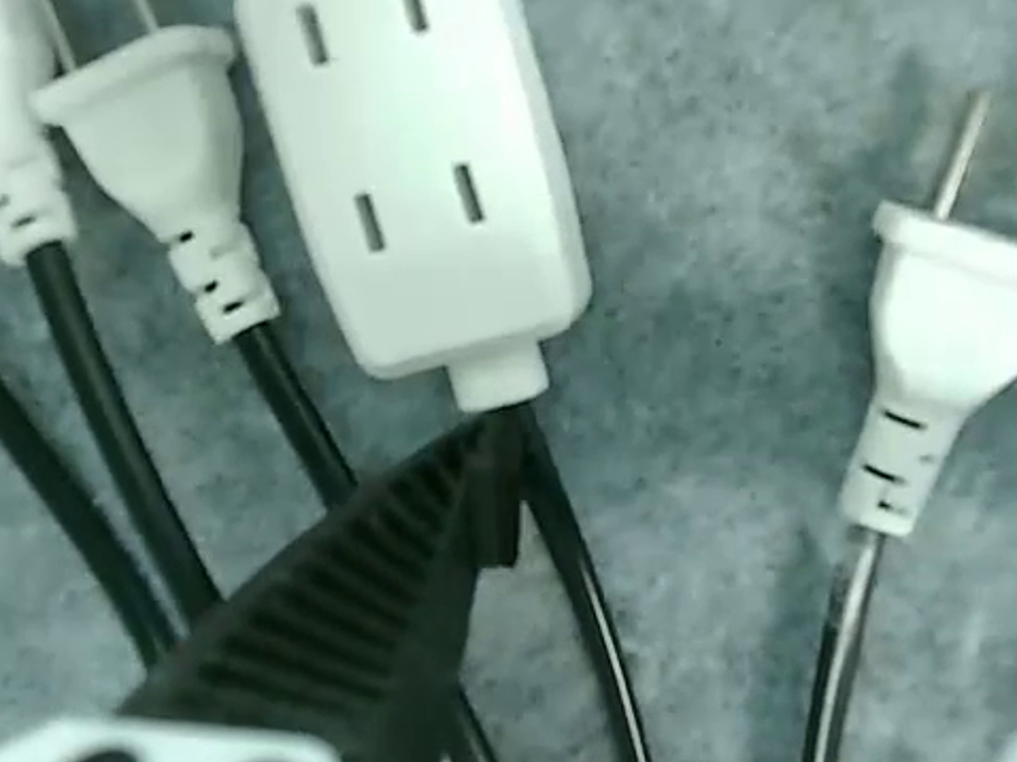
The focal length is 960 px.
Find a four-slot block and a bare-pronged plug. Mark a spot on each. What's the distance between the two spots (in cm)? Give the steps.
Four-slot block: at (411, 147), depth ≈ 10.6 cm
Bare-pronged plug: at (962, 313), depth ≈ 10.9 cm
Gap across the image ≈ 6.5 cm
Depth gap = 10.9 - 10.6 = 0.3 cm
Distance = √(gap across the image² + depth gap²) = √(6.5² + 0.3²) = 6.5 cm
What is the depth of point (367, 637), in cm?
8.7
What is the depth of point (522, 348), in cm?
11.6
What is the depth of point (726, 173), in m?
0.120
